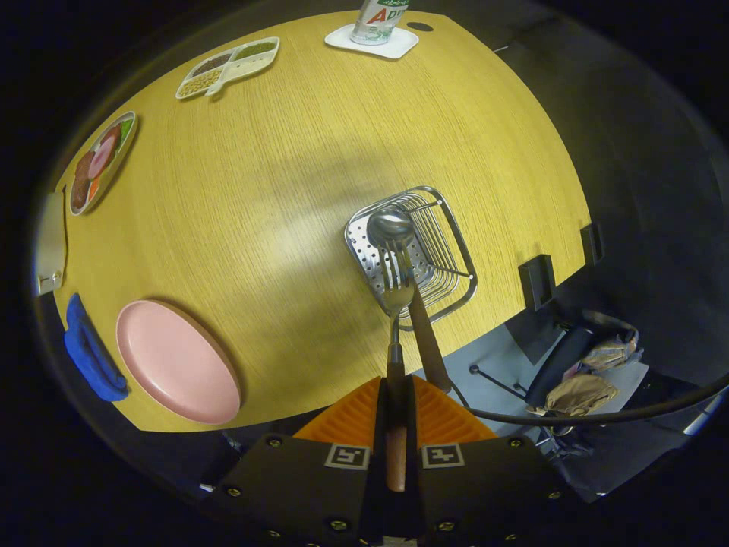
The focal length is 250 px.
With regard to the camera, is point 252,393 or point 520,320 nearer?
point 252,393

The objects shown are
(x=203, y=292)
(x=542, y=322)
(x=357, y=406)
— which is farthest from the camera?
(x=542, y=322)

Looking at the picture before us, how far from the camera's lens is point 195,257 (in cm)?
24.1

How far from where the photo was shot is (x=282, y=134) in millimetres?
244

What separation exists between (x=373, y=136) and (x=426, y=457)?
13.01 inches

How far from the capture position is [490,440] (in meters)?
0.059

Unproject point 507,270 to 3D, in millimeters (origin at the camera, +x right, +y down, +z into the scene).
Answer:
(198, -6, 307)

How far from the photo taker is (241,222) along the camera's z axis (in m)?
0.248

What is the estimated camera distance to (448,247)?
278 mm

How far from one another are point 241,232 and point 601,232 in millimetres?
607

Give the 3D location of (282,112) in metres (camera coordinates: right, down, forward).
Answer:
(-0.114, -0.231, 0.239)

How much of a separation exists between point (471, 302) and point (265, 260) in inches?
10.16

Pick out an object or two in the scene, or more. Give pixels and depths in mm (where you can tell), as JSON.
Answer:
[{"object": "bottle", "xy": [378, 19]}, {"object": "spoon", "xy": [403, 243]}, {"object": "divided tray", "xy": [228, 66]}, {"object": "yellow table", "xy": [273, 190], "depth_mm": 251}, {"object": "wire cutlery holder", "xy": [452, 243]}, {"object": "blue cloth", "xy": [91, 353]}]

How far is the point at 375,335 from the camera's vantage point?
283mm

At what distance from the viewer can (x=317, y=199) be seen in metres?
0.260

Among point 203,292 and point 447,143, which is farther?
point 447,143

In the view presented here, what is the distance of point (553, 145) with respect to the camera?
30.7 centimetres

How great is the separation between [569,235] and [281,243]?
45.3cm
